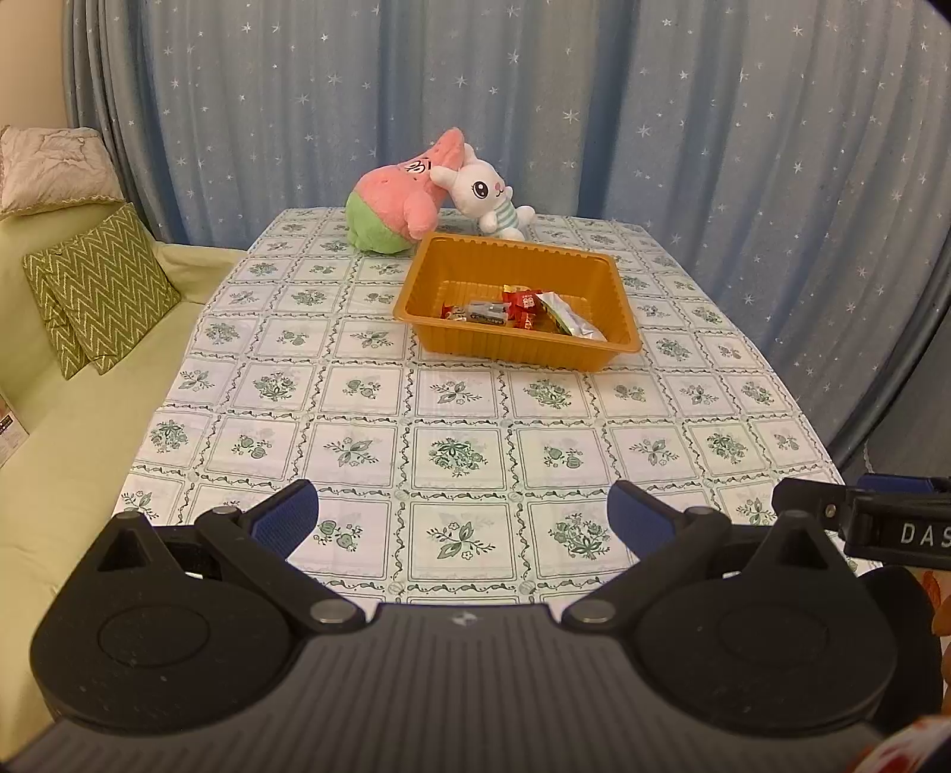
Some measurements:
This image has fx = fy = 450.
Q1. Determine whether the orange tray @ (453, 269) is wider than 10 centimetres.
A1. yep

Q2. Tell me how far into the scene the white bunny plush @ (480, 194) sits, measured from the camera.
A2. about 66.1 centimetres

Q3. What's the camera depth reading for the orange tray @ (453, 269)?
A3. about 62.1 centimetres

